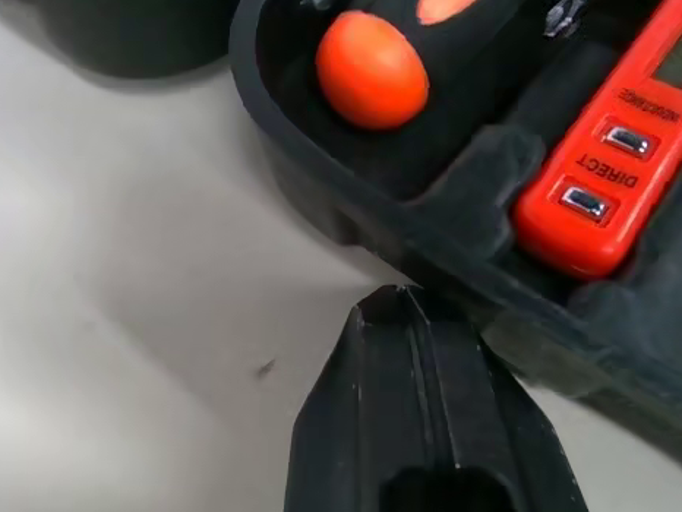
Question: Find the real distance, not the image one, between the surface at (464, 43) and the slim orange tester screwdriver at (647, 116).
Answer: Around 3.3 cm.

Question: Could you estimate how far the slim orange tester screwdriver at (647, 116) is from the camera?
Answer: Its depth is about 9.3 cm.

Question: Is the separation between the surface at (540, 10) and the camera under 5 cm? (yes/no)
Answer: No

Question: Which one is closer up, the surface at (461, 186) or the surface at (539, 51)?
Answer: The surface at (461, 186), it seems.

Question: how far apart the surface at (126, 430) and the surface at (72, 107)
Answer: Around 6.6 cm, point to point.

